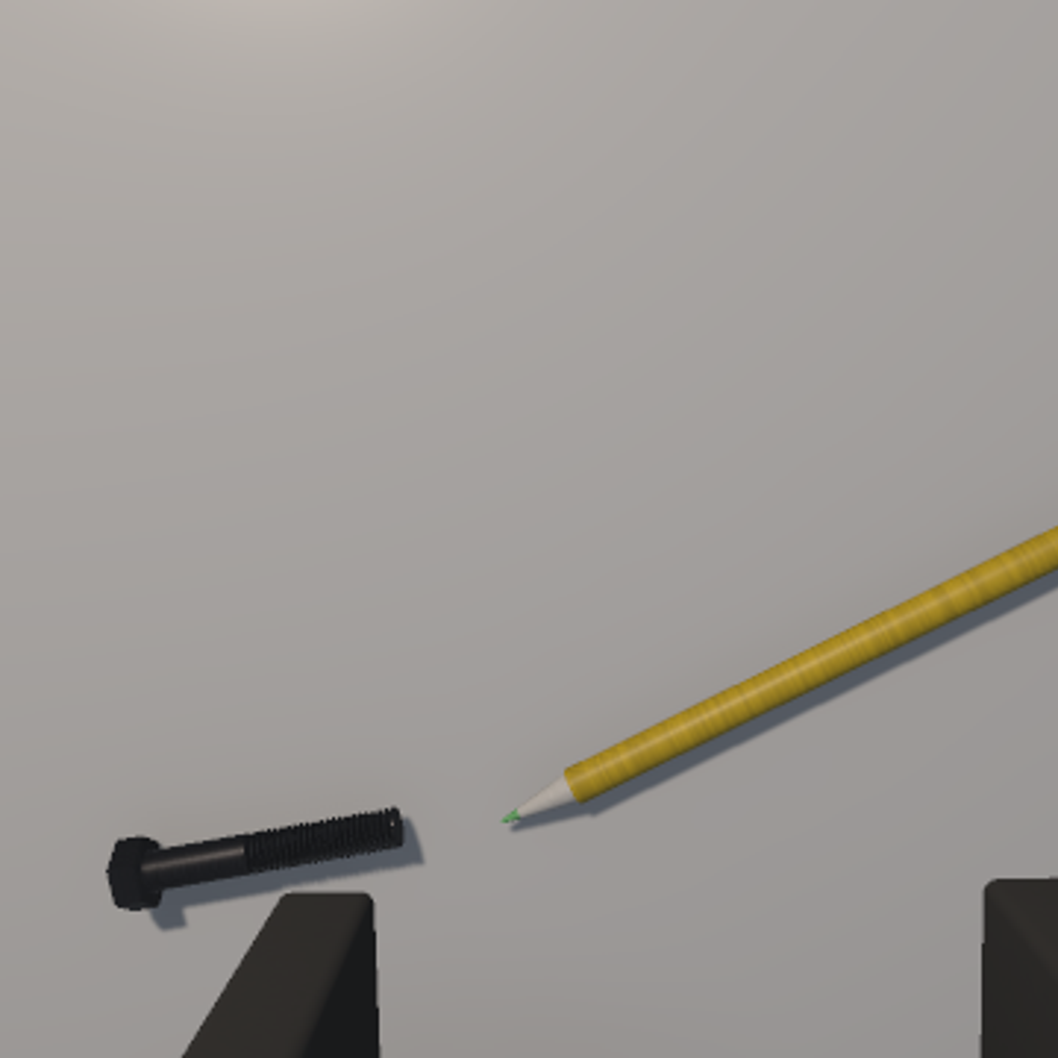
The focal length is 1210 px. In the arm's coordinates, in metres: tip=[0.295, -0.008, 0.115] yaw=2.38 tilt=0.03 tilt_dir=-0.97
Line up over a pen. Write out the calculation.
Pen: pixel (871, 639)
Going straight down, the gripper lands at: (650, 681)
Gap right in the image ≈ 0.041 m
Gap up in the image ≈ 0.009 m
Image right, in the arm's axes = (cos(yaw), sin(yaw)) = (cos(2.38), sin(2.38)) = (-0.724, 0.690)
Image up, in the arm's axes = (-sin(yaw), cos(yaw)) = (-0.690, -0.724)
Move = gap right * image right + gap up * image up = 0.041 * (-0.724, 0.690) + 0.009 * (-0.690, -0.724) = (-0.036, 0.022) m
Goal = tip + move = (0.295, -0.008) + (-0.036, 0.022) = (0.259, 0.014) m
Distance to move = sqrt((-0.036)^2 + 0.022^2) = 0.042 m
Lined up before moving (within 0.02 m)? 0.042 >= 0.02, so no
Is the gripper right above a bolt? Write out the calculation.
Bolt: pixel (242, 853)
Going straight down, the gripper lands at: (650, 681)
Gap right in the image ≈ -0.076 m
Gap up in the image ≈ -0.030 m
Image right, in the arm's axes = (cos(yaw), sin(yaw)) = (cos(2.38), sin(2.38)) = (-0.724, 0.690)
Image up, in the arm's axes = (-sin(yaw), cos(yaw)) = (-0.690, -0.724)
Move = gap right * image right + gap up * image up = -0.076 * (-0.724, 0.690) + (-0.030) * (-0.690, -0.724) = (0.076, -0.031) m
Goal = tip + move = (0.295, -0.008) + (0.076, -0.031) = (0.371, -0.039) m
Distance to move = sqrt(0.076^2 + (-0.031)^2) = 0.082 m
Lined up (within 0.02 m)? 0.082 >= 0.02, so no
